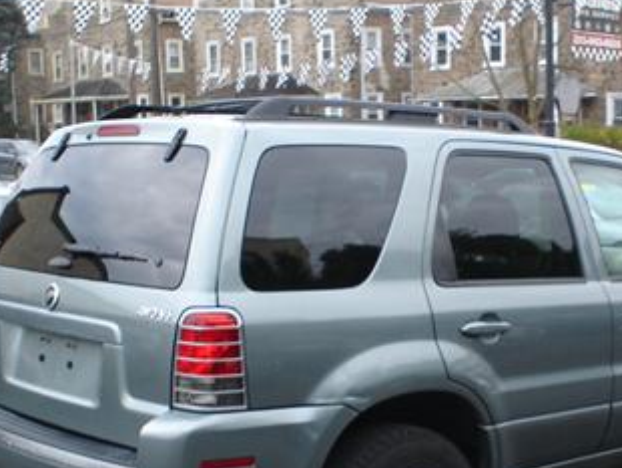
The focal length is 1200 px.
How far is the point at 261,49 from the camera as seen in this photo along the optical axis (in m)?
52.4

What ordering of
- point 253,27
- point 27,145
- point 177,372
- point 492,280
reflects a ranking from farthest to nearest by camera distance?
point 253,27
point 27,145
point 492,280
point 177,372

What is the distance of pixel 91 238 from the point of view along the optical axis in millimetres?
4314

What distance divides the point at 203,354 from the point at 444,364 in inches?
37.6

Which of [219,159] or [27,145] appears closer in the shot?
[219,159]

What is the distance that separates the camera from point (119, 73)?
48.9 m

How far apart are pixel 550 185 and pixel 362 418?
1395 mm

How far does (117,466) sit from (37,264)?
0.99 m

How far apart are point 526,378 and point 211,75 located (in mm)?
42420

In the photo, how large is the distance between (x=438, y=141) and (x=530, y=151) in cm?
54

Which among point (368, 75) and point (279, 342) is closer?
point (279, 342)

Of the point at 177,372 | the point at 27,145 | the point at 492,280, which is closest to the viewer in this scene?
the point at 177,372

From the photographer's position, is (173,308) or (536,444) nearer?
(173,308)

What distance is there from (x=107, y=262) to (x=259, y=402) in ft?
2.51

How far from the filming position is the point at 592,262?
4956mm

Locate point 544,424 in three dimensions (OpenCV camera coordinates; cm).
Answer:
(92, 75, 465)

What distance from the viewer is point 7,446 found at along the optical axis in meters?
4.37

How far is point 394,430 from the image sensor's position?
13.8ft

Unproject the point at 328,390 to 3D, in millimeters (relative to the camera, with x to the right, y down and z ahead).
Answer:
(56, 517, 3966)

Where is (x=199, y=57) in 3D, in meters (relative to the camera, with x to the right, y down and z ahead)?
(-5.17, -8.23, 57.96)

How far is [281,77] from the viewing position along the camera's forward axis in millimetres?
17298

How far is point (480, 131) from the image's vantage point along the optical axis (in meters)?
4.84

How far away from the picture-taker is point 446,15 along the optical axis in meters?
41.9
